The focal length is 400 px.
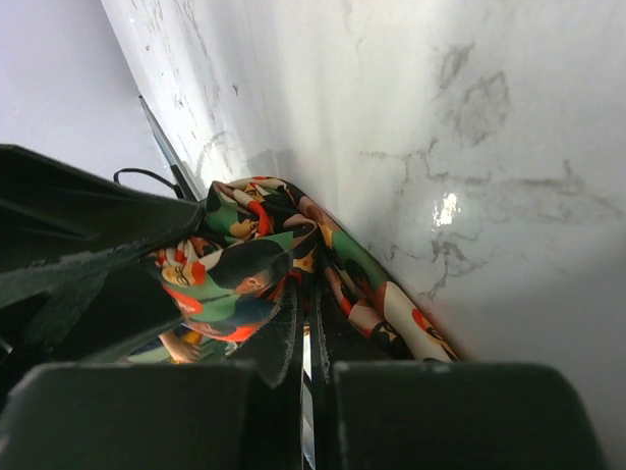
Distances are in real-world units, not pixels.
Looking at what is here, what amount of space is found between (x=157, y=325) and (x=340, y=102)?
0.420 feet

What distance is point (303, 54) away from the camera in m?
0.091

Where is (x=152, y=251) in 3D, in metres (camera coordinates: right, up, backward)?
(-0.057, -0.006, -0.140)

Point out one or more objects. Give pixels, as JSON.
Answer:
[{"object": "tie", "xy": [246, 263]}]

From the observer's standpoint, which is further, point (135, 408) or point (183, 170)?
point (183, 170)

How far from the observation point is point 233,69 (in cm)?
14.3

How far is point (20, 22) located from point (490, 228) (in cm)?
74.0

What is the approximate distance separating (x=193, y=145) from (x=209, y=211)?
210mm

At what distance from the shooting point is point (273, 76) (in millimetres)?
113

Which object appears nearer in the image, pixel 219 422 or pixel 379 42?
pixel 219 422

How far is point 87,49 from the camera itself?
0.625 metres

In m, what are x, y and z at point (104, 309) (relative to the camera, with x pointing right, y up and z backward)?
(-0.091, -0.032, -0.174)

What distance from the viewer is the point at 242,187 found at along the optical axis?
14.7 centimetres

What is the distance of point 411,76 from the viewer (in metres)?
0.062

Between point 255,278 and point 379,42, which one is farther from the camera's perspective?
point 255,278

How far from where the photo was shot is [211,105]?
20.3 cm

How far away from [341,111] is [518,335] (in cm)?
5.6

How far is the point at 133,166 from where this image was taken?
31.30 inches
